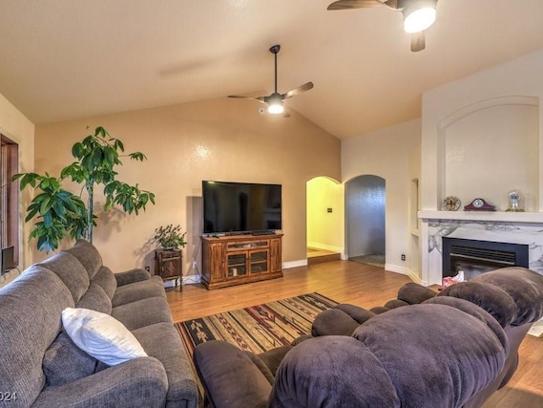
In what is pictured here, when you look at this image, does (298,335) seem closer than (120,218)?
Yes

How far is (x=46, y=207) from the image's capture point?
251 centimetres

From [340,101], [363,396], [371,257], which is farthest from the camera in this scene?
[371,257]

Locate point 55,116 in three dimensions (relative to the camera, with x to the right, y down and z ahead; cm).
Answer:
(-289, -117, 363)

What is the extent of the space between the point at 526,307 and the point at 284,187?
183 inches

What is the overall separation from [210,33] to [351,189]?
16.5ft

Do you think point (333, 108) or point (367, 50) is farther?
point (333, 108)

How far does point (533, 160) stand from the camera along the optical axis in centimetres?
340

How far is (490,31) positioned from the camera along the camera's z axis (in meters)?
3.02

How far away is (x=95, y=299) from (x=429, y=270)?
4.42 metres

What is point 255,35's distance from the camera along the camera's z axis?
9.52 feet

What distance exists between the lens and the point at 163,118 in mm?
4524

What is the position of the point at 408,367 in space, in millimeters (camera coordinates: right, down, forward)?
(335, 399, 674)

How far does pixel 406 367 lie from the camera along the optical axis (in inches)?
26.5

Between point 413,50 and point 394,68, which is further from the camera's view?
point 394,68

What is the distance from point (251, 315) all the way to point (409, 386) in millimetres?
2875

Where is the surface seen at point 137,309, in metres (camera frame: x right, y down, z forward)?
(-1.11, 0.87, 2.26)

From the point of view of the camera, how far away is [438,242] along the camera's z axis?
13.8 feet

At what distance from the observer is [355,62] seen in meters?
3.91

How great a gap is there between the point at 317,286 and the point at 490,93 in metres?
3.60

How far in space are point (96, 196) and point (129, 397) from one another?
3.72 m

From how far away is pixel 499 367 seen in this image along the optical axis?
849mm

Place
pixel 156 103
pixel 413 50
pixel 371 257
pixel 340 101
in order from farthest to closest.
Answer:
pixel 371 257, pixel 340 101, pixel 156 103, pixel 413 50
